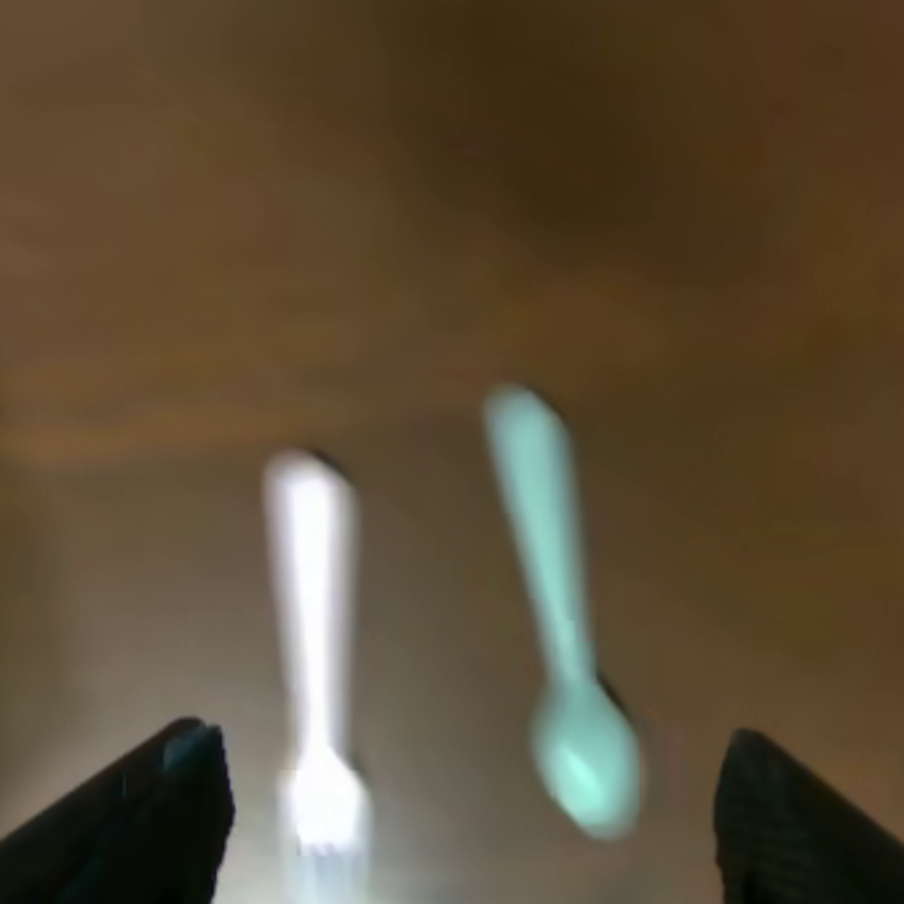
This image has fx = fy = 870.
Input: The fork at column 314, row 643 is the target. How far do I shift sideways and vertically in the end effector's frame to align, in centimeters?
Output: You'd move 5.4cm to the left and 11.4cm down.
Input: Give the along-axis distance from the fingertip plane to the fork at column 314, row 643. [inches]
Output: 7.5in from the fingertips.
